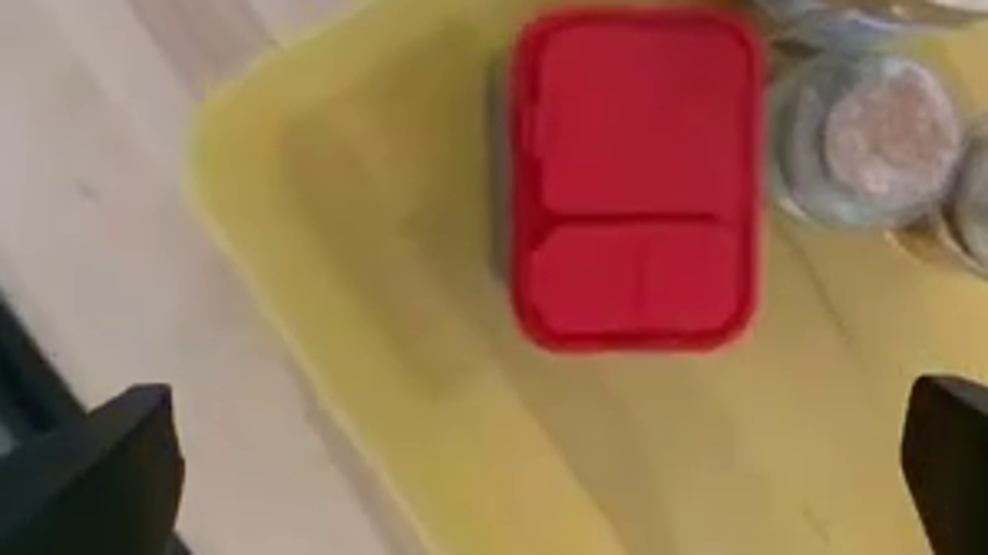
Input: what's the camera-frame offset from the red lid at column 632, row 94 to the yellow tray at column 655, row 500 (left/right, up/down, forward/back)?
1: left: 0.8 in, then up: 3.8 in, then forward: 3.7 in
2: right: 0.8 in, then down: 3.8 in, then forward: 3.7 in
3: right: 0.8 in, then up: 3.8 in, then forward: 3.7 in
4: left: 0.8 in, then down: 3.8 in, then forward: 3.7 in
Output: 2
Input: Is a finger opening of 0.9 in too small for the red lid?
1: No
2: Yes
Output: 2
